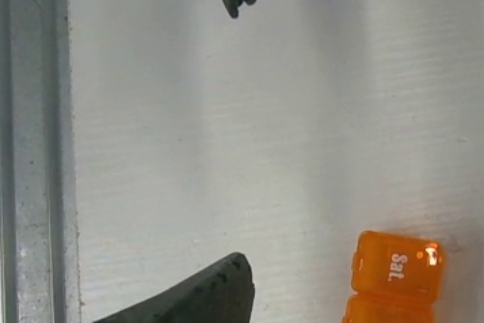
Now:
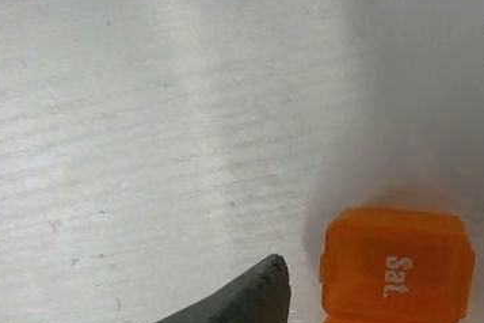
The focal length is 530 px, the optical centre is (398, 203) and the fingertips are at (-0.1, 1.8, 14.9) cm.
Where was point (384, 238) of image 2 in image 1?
[392, 242]
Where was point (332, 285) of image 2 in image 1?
[358, 271]
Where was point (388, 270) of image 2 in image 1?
[392, 263]
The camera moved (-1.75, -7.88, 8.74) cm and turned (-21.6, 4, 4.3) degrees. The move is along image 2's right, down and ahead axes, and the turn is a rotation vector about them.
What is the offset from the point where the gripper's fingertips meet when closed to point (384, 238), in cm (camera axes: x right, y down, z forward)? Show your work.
Match in image 1: (392, 242)
Lens distortion: small
With the camera's turn undone = (392, 242) rotated by (21.6, -4, -4.3) degrees = (349, 39)
Parallax in y = 39 − 238 = -199 px
Pixels from centre = 39 − 203 = -164 px
Depth = (focal length × move down − pixels from centre × move ahead) / parallax = (530 × (-7.88) − (-164) × 8.74) / (-199) = (-4176.4 − (-1433.36)) / (-199) = -2743.04 / (-199) = 13.8 cm
Right of the camera = (x − centre x) × depth / focal length = (384 − 398) × 13.8 / 530 = -0.4 cm
Down from the camera = (y − centre y) × depth / focal length = (238 − 203) × 13.8 / 530 = 0.9 cm
Offset = (right, down, depth) − fingertips = (-0.4, 0.9, 13.8) − (-0.1, 1.8, 14.9) = (-0.3, -0.9, -1.1) cm
If I closed now, would that point be between the fingertips? maybe
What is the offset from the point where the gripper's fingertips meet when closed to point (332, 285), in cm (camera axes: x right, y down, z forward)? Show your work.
Match in image 1: (358, 271)
Lens distortion: small
With the camera's turn undone = (358, 271) rotated by (21.6, -4, -4.3) degrees = (316, 72)
Parallax in y = 72 − 285 = -213 px
Pixels from centre = 72 − 203 = -131 px
Depth = (focal length × move down − pixels from centre × move ahead) / parallax = (530 × (-7.88) − (-131) × 8.74) / (-213) = (-4176.4 − (-1144.94)) / (-213) = -3031.46 / (-213) = 14.2 cm
Right of the camera = (x − centre x) × depth / focal length = (332 − 398) × 14.2 / 530 = -1.8 cm
Down from the camera = (y − centre y) × depth / focal length = (285 − 203) × 14.2 / 530 = 2.2 cm
Offset = (right, down, depth) − fingertips = (-1.8, 2.2, 14.2) − (-0.1, 1.8, 14.9) = (-1.7, 0.4, -0.7) cm
If I closed now, would that point be between the fingertips? yes
